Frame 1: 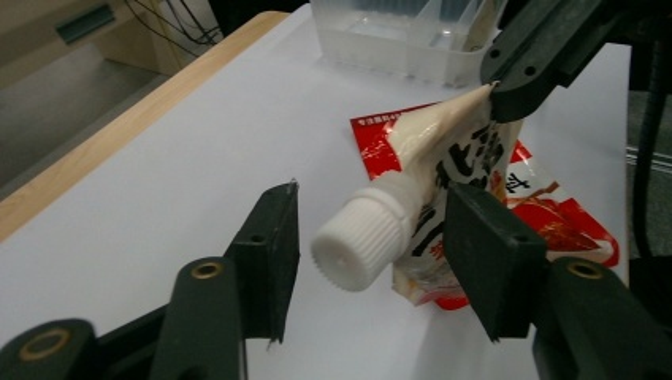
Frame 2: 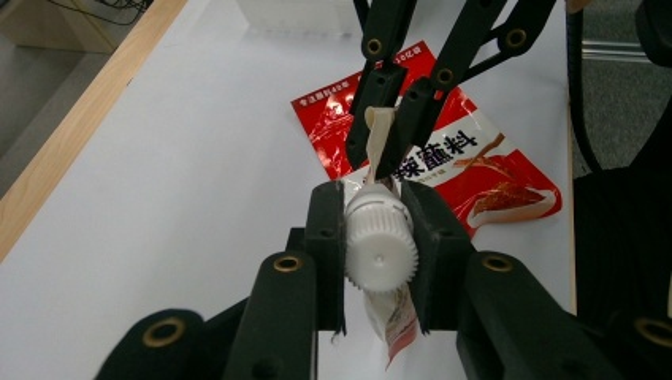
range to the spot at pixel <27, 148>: 1284 mm
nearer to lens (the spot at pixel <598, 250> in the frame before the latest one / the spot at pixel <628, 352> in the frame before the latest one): the spot at pixel <628, 352> in the frame before the latest one
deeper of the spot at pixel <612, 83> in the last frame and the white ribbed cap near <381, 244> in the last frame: the spot at pixel <612, 83> in the last frame
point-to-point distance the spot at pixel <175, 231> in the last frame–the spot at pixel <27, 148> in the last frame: 1409 mm
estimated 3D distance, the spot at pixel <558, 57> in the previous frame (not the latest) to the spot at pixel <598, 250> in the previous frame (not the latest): 197 mm
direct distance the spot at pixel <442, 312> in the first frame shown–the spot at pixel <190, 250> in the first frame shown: 213 mm
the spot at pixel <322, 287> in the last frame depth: 78 mm
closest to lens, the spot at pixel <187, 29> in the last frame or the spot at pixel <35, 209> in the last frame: the spot at pixel <35, 209> in the last frame
